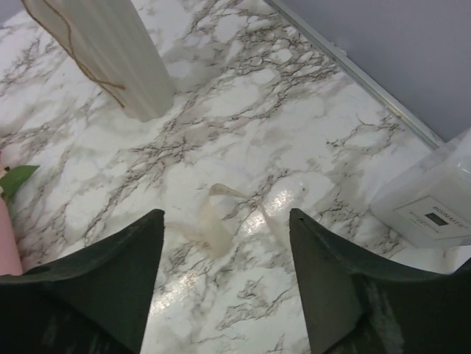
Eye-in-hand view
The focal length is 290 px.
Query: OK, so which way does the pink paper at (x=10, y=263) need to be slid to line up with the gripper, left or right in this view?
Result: right
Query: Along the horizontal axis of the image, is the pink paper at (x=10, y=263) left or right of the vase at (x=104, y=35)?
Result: left
